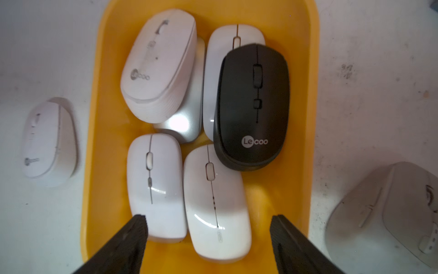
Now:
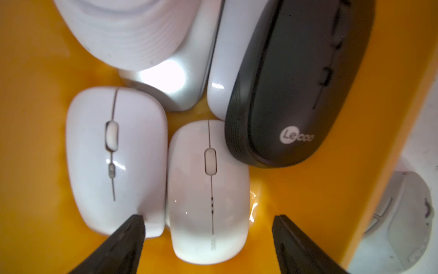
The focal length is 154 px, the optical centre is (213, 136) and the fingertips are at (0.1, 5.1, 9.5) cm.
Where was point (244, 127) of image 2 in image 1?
[218, 142]
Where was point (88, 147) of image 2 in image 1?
[137, 169]
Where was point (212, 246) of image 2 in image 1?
[219, 238]
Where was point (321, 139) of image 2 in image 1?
[278, 142]
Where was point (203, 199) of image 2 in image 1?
[207, 198]
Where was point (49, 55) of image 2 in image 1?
[121, 124]
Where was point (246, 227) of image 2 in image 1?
[247, 223]
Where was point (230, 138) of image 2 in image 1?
[217, 152]
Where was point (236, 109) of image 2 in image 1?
[215, 133]
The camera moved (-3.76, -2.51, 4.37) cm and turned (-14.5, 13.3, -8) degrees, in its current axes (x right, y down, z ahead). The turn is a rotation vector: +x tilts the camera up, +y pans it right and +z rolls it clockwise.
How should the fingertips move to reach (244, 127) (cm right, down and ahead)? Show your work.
In image 1: (218, 142)
Lens distortion: small
With the camera's turn undone = (218, 142) rotated by (14.5, -13.3, 8) degrees = (183, 100)
Shift in x = 183 - 244 = -61 px
Pixels from centre = 183 - 213 = -30 px
Depth = (focal length * move right - pixels from centre * move ahead) / shift = (154 * (-3.76) - (-30) * 4.37) / (-61) = (-579.04 - (-131.1)) / (-61) = -447.94 / (-61) = 7.3 cm
Right of the camera = (x - centre x) * depth / focal length = (244 - 213) * 7.3 / 154 = 1.5 cm
Down from the camera = (y - centre y) * depth / focal length = (127 - 136) * 7.3 / 154 = -0.4 cm
From the fingertips = (right, down, depth) - fingertips = (1.5, -0.4, 7.3) - (0.1, 5.1, 9.5) = (1.4, -5.5, -2.2) cm
If I closed now, would that point be between the fingertips? no
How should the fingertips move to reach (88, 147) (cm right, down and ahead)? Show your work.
In image 1: (137, 169)
Lens distortion: small, but non-square pixels can throw off triangulation
Depth: about 8.9 cm
Right of the camera = (x - centre x) * depth / focal length = (88 - 213) * 8.9 / 154 = -7.2 cm
Down from the camera = (y - centre y) * depth / focal length = (147 - 136) * 8.9 / 154 = 0.6 cm
From the fingertips = (right, down, depth) - fingertips = (-7.2, 0.6, 8.9) - (0.1, 5.1, 9.5) = (-7.3, -4.5, -0.6) cm
If I closed now, would that point be between the fingertips? no
